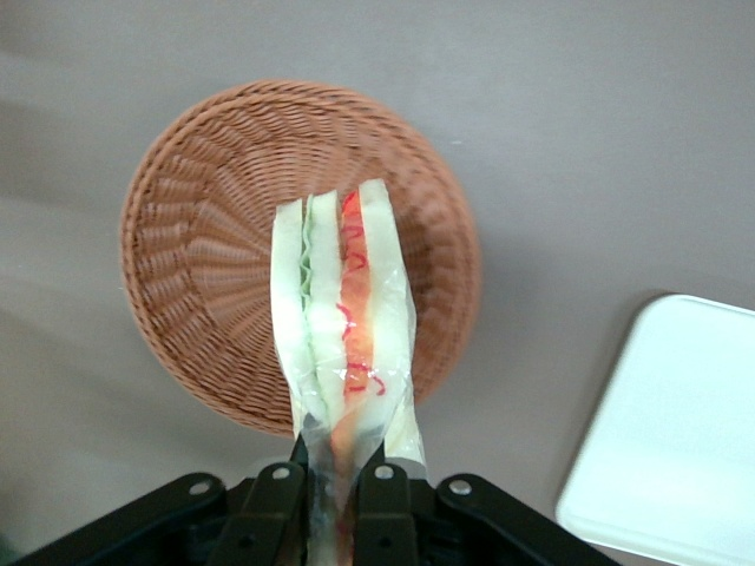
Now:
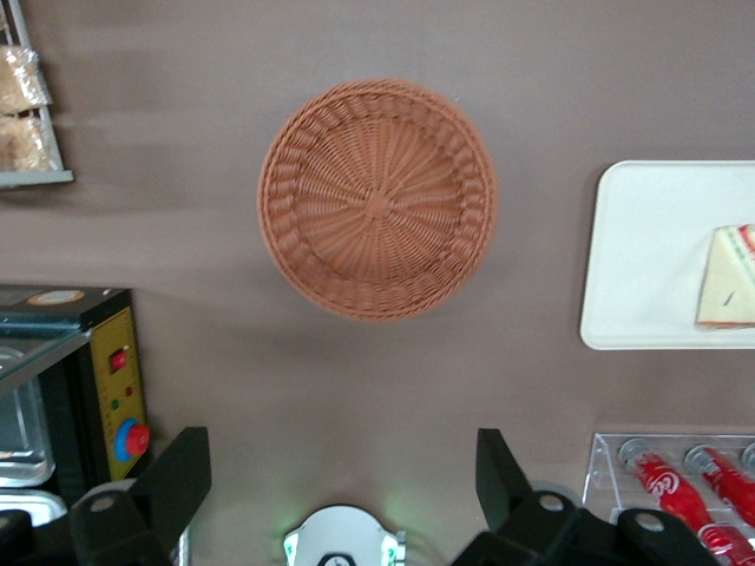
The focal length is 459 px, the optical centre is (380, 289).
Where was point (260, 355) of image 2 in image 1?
[116, 420]
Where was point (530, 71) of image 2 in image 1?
[575, 126]
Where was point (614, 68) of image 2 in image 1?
[705, 153]
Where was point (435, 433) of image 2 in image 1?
out of view
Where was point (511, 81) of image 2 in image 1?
[542, 135]
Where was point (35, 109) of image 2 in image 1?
out of view
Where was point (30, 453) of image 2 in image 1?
out of view
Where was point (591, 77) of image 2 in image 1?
[667, 157]
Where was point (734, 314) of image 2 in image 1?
out of view
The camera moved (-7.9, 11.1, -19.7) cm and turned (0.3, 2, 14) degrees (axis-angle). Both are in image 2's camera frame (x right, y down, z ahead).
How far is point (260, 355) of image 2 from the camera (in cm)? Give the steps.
In image 1: (116, 420)
Lens distortion: small
With the camera's turn undone = (116, 420) rotated by (-0.3, -2, -14) degrees = (135, 488)
Parallax in y = 488 - 355 = 133 px
Pixels from centre = 488 - 289 = 199 px
Depth = (focal length × move down - pixels from centre × move ahead) / parallax = (459 × 11.1 - 199 × (-19.7)) / 133 = (5094.9 - (-3920.3)) / 133 = 9015.2 / 133 = 67.8 cm
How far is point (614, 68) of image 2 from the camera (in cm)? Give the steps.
In image 1: (705, 153)
Lens distortion: small
With the camera's turn undone = (705, 153) rotated by (-0.3, -2, -14) degrees = (640, 88)
Parallax in x = 640 - 614 = 26 px
Pixels from centre = 640 - 380 = 260 px
Depth = (focal length × move right - pixels from centre × move ahead) / parallax = (459 × (-7.9) - 260 × (-19.7)) / 26 = (-3626.1 - (-5122)) / 26 = 1495.9 / 26 = 57.5 cm
